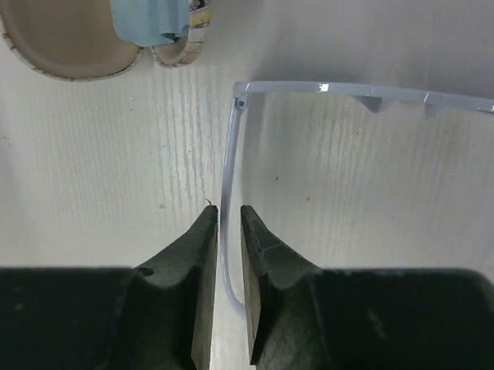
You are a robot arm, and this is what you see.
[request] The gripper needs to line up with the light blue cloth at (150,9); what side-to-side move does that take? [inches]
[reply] left: 1.4 inches
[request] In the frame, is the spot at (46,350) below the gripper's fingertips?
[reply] yes
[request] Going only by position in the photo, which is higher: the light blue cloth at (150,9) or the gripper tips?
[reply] the light blue cloth at (150,9)
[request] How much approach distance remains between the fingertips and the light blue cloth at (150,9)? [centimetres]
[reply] 6.6 centimetres
